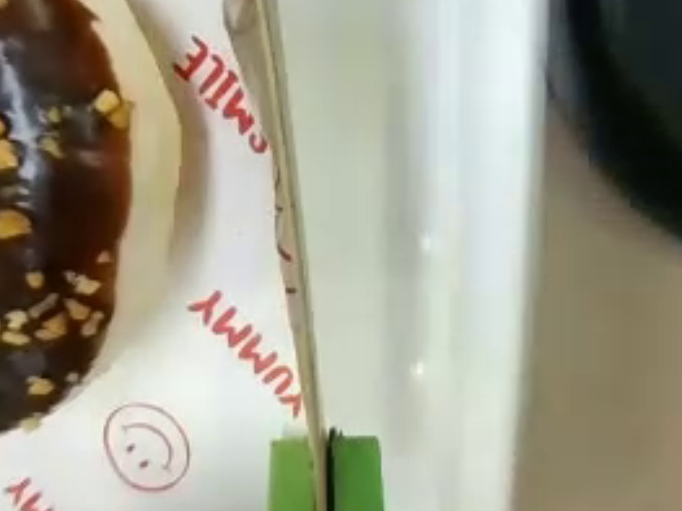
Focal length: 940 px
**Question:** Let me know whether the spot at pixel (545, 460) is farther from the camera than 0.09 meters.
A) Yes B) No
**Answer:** A

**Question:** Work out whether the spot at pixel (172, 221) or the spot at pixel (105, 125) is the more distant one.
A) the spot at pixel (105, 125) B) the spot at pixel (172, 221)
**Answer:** B

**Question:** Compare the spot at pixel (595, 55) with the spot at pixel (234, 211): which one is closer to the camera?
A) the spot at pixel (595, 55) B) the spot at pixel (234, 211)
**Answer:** B

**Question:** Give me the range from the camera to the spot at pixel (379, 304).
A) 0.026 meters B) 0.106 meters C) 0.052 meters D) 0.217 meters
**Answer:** D

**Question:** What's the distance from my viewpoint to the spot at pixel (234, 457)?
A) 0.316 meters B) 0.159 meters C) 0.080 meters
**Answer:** B

